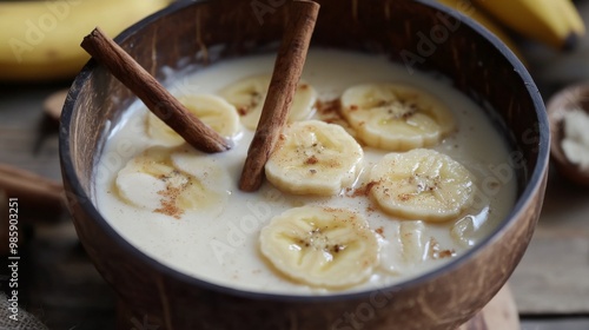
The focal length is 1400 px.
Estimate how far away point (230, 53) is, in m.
0.494
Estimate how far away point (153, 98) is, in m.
0.438
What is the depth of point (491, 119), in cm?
46.4
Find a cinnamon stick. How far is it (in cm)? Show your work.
Position in the image: (152, 93)
Edges: (86, 35), (219, 151)
Span in the image = sqrt((219 - 86)^2 + (151 - 35)^2) = 176 px
Real span: about 5.5 cm
Distance from the camera = focal length * real span / span in the image = 1400 * 5.5 / 176 = 43.8 cm
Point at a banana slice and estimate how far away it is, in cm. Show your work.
Position in the image: (321, 246)
Edges: (260, 236), (377, 255)
Span in the image = sqrt((377 - 260)^2 + (255 - 236)^2) = 119 px
Real span: about 3.5 cm
Distance from the camera = focal length * real span / span in the image = 1400 * 3.5 / 119 = 41.2 cm
